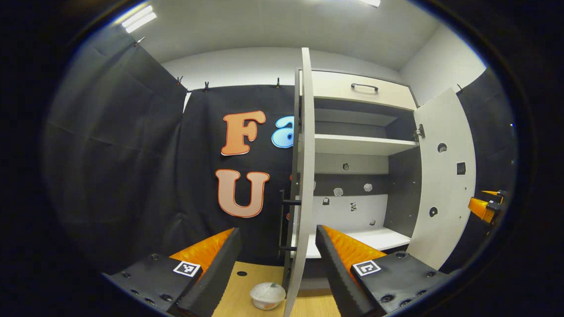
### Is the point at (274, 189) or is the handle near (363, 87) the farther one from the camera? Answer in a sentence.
My answer is the point at (274, 189).

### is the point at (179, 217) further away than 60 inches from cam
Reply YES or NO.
NO.

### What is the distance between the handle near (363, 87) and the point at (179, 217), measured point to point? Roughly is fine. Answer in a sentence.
The distance is about 45 inches.

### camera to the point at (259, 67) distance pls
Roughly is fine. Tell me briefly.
45 inches or so.

